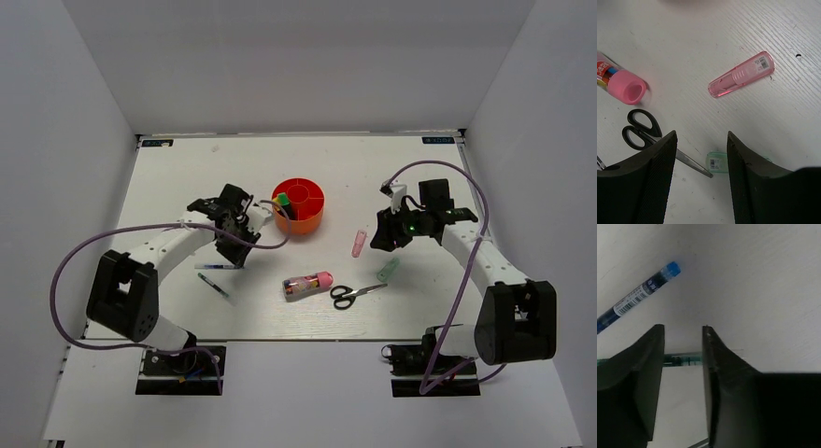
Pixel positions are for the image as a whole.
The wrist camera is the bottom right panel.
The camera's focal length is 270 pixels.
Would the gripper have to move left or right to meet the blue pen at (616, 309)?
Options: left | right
left
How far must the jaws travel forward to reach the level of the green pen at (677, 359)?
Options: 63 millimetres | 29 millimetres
29 millimetres
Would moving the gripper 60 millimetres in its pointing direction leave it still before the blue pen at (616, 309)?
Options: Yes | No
No
